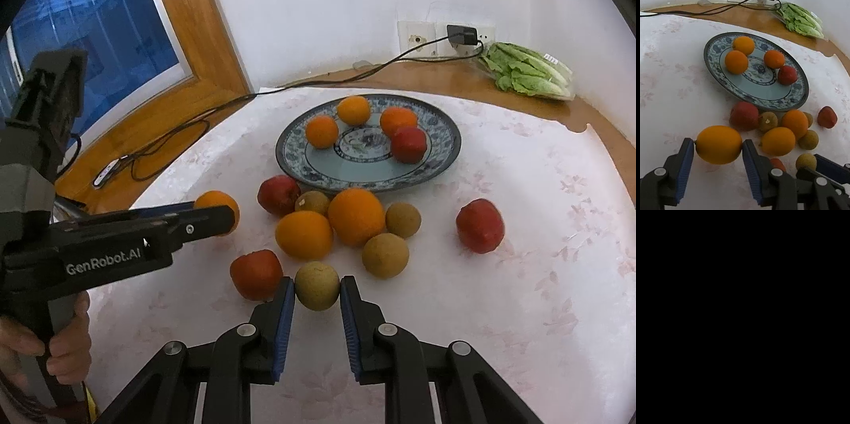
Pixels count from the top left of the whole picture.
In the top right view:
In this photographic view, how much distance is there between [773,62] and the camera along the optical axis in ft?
0.78

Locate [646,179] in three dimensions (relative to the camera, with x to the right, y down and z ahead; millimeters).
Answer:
(-49, 39, 61)

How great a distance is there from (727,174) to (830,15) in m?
0.76

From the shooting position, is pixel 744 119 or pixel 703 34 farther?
pixel 703 34

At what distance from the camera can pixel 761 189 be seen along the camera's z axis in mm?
72

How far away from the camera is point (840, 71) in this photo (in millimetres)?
386

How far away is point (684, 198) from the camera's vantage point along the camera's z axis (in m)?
0.11

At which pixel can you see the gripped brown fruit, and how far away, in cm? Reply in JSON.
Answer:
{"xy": [806, 161], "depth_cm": 14.4}

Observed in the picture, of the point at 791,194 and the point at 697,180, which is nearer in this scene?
the point at 791,194

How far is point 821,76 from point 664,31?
341 mm

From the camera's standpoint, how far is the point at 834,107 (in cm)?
26.9

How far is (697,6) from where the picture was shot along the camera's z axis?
14.31 inches

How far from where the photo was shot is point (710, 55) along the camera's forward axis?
0.689 ft

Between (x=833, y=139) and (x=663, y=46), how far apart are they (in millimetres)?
313

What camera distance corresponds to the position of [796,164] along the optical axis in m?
0.15

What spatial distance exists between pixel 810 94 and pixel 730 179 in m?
0.20

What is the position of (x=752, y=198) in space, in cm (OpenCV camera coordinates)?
(1.1, 9.1, 13.2)

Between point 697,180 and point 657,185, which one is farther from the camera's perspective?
point 697,180
